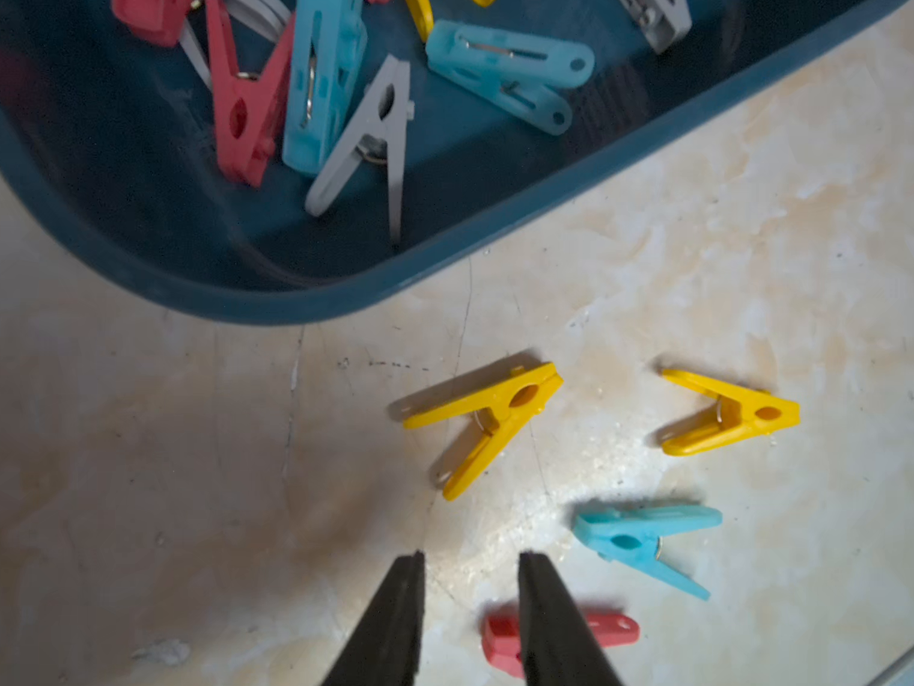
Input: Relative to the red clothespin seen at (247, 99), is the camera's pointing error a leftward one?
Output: no
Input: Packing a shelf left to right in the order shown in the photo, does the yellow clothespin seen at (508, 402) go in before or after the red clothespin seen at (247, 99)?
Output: after
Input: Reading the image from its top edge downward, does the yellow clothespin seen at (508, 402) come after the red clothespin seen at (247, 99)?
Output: yes
